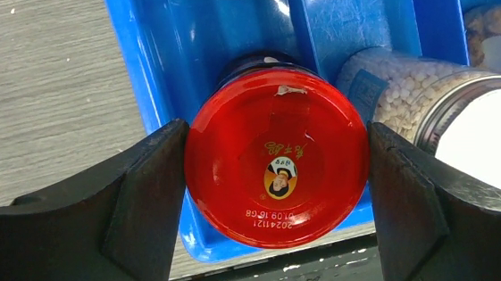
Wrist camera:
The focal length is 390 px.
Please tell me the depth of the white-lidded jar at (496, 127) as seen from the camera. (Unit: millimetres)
~123 millimetres.
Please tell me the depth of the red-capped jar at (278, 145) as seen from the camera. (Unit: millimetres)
~133 millimetres.
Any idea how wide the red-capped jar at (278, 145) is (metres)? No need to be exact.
~0.06 metres.
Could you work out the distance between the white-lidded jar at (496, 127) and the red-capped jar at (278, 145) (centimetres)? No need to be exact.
~7 centimetres.
